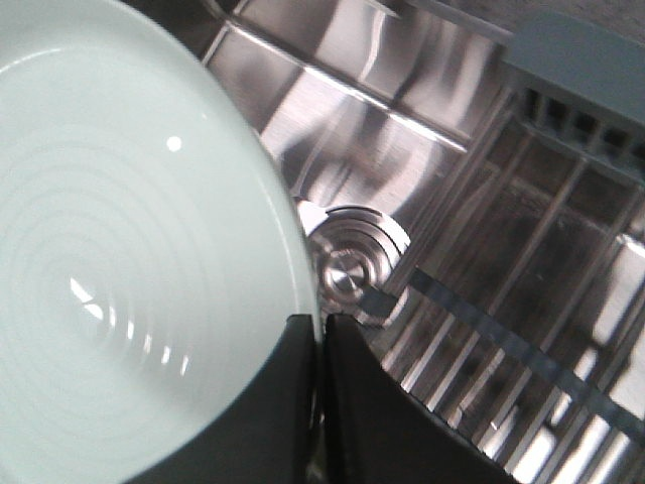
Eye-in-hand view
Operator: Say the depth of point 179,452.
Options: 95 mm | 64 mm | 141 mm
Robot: 64 mm
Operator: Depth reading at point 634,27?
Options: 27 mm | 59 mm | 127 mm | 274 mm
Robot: 274 mm
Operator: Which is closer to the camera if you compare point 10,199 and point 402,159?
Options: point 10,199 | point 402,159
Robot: point 10,199
